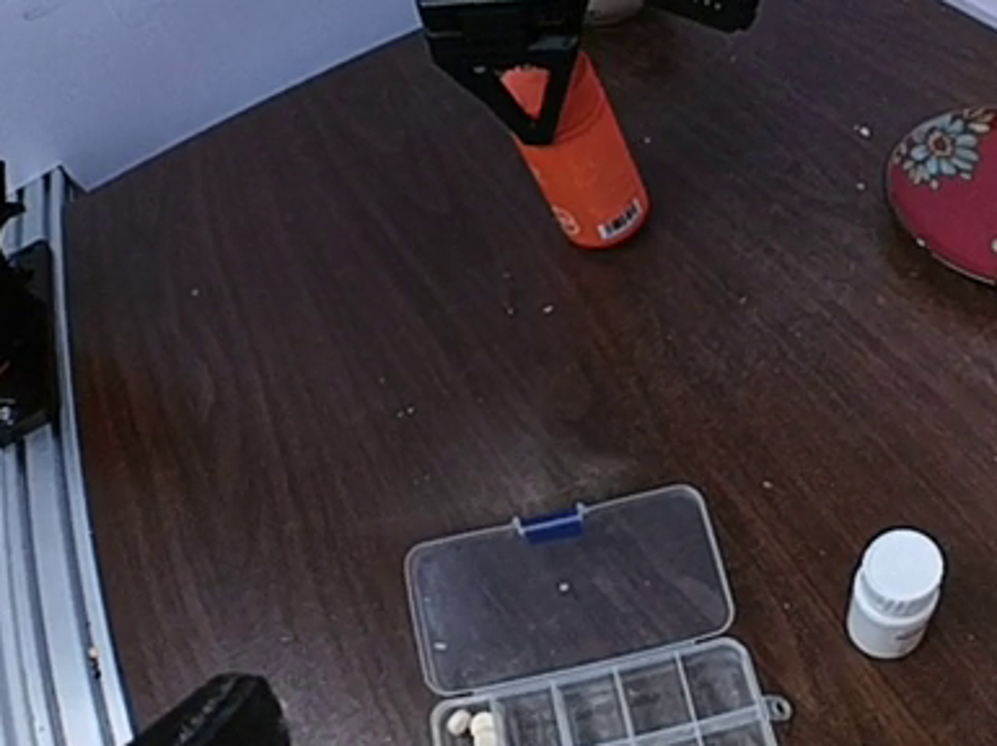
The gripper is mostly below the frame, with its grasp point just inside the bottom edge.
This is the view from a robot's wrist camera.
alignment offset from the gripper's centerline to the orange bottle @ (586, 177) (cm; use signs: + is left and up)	(2.7, -6.0)
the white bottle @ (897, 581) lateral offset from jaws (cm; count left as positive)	-9.1
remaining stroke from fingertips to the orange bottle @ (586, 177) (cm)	38.9
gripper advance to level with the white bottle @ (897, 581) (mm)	156
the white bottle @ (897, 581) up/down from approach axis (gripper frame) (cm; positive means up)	-13.1
